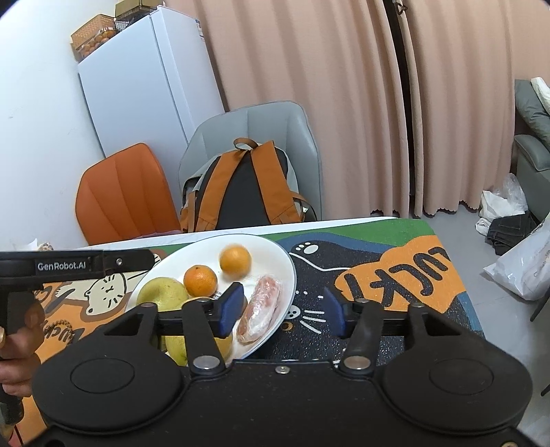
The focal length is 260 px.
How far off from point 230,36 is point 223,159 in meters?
0.920

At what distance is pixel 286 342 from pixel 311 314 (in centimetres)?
4.1

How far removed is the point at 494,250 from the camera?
1088 millimetres

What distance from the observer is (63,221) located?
0.791 meters

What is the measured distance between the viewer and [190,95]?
916 mm

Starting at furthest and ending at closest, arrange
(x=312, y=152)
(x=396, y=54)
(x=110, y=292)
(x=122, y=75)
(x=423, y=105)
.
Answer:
(x=423, y=105), (x=396, y=54), (x=122, y=75), (x=312, y=152), (x=110, y=292)

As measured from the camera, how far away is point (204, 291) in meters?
0.279

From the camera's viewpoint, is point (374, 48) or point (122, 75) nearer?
point (122, 75)

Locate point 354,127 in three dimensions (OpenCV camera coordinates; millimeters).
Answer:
(392, -540, 1281)

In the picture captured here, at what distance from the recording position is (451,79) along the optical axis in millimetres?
1001

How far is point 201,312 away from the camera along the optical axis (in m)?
0.087

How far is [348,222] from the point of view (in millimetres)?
379

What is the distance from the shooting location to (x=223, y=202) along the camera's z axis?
651 mm

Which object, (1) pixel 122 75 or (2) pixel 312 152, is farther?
(1) pixel 122 75

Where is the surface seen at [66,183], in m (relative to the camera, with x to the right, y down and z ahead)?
(-0.948, -0.190, 0.816)

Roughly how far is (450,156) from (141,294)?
1.614 meters

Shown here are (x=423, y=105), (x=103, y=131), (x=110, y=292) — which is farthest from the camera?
(x=423, y=105)

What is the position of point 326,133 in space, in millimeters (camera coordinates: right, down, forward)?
(240, -508, 1325)

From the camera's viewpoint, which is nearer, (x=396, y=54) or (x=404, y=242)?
(x=404, y=242)

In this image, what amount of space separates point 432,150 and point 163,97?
1.399 metres

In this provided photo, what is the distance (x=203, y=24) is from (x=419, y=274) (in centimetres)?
151.0

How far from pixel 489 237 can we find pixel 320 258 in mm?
1434

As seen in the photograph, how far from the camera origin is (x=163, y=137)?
95.9cm
